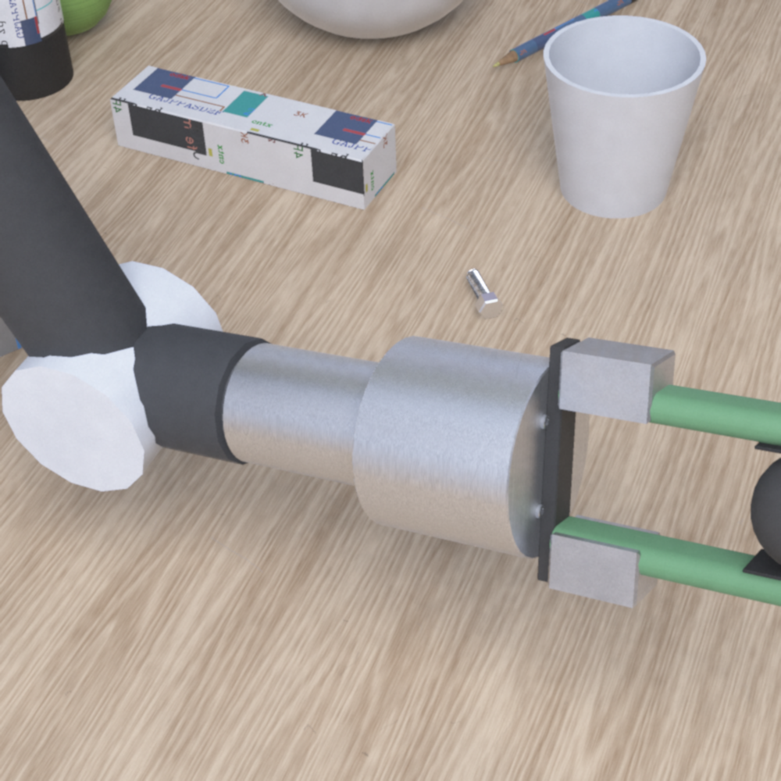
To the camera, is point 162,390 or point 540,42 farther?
point 540,42

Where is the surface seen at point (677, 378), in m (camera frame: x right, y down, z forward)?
(0.148, -0.006, 0.770)

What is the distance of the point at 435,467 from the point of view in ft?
1.73

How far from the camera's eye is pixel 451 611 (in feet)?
2.17

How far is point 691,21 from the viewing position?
104.4 cm

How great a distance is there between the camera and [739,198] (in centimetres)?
88.5

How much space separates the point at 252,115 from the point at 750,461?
37.5cm

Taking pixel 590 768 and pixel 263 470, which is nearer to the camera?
pixel 590 768

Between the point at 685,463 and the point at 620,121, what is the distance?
20.6 cm

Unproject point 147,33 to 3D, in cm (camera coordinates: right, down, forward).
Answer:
(-17.2, -25.3, 105.6)

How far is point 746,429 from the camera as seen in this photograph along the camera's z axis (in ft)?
1.62

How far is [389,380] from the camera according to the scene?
54.1cm

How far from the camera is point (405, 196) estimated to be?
89.8 cm

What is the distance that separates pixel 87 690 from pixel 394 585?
0.467 ft

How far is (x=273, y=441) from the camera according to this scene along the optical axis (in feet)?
1.89

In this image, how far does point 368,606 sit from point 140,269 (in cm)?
17.9

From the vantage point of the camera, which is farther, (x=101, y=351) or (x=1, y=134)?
(x=101, y=351)
